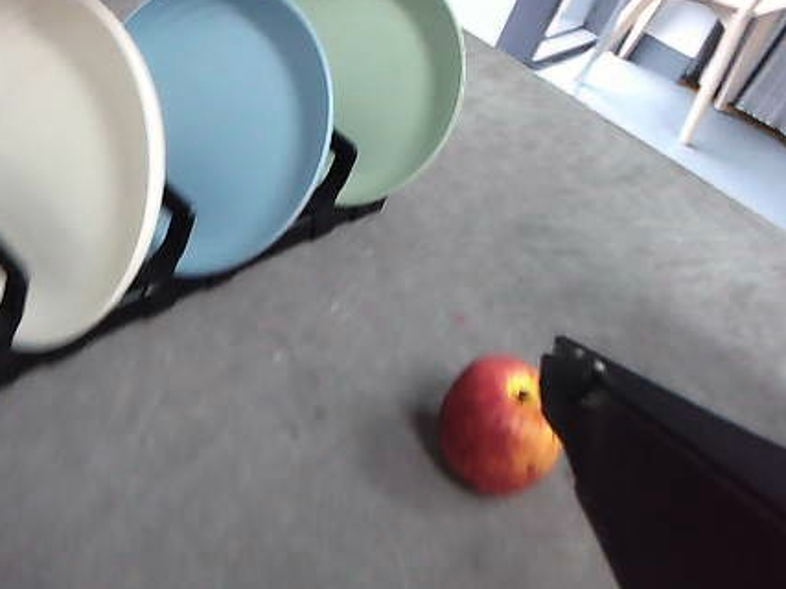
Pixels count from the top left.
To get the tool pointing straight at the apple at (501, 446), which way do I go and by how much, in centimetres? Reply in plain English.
13.0 cm right and 22.5 cm down in the gripper's own frame.

